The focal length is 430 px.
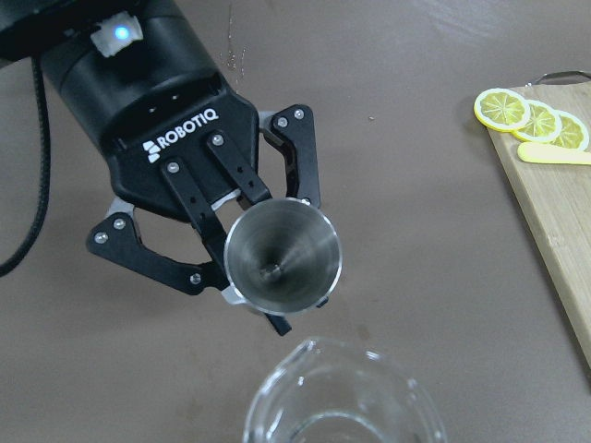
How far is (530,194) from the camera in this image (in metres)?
0.43

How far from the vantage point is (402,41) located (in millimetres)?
530

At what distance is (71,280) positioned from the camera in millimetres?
387

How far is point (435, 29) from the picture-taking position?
543 mm

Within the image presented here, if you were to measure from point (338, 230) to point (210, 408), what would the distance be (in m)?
0.20

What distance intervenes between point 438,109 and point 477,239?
0.528 feet

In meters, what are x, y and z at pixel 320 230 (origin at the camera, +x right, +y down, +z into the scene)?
(0.010, 0.004, 0.182)

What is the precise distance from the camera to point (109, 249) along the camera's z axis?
0.633ft

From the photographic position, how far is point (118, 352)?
14.37 inches

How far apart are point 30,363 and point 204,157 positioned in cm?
27.5

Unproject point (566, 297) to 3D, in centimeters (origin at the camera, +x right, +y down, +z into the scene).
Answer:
(25.4, 7.3, 40.1)

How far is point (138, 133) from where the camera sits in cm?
20.3

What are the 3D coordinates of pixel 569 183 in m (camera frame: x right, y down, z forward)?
(0.283, -0.038, 0.443)

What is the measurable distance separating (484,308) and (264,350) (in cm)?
20.9

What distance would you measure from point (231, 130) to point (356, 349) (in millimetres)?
245

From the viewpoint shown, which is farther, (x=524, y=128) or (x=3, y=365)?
(x=524, y=128)

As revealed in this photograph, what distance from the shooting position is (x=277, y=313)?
0.16 meters

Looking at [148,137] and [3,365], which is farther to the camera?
[3,365]

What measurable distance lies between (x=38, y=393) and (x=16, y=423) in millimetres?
25

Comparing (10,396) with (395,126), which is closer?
(10,396)

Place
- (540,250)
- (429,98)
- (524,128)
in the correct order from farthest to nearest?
(429,98)
(524,128)
(540,250)

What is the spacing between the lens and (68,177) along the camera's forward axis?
0.43m

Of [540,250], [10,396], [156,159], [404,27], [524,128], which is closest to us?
[156,159]
